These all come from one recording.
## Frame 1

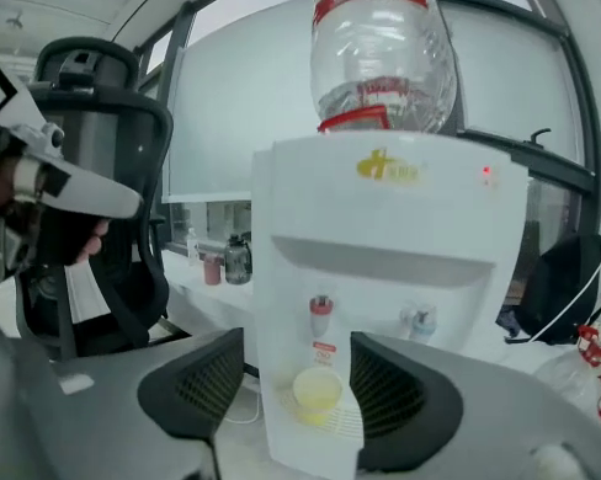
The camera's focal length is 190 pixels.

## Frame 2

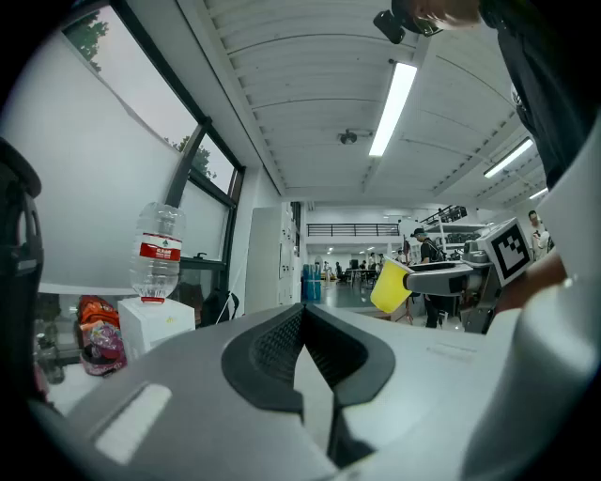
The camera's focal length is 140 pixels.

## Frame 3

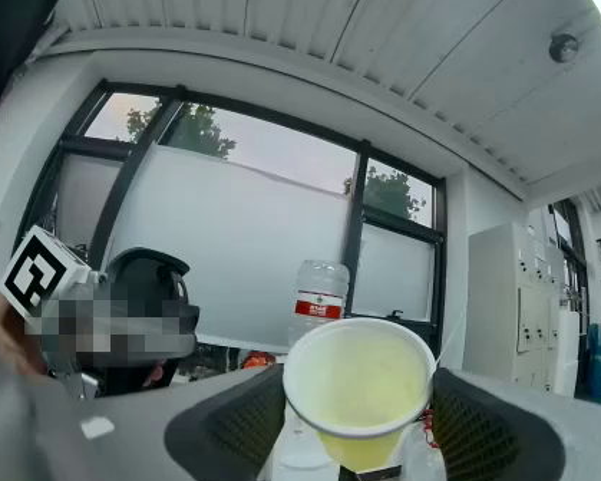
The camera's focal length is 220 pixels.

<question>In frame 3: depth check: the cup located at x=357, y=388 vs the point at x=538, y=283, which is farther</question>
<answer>the point at x=538, y=283</answer>
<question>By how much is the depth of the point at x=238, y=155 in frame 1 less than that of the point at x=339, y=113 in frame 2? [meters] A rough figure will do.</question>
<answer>0.44 meters</answer>
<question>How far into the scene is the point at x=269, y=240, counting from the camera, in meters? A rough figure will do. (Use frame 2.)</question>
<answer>about 1.66 meters</answer>
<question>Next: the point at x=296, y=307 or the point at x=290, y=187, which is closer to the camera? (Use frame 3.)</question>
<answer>the point at x=296, y=307</answer>
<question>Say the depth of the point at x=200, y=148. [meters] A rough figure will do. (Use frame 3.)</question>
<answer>about 1.61 meters</answer>
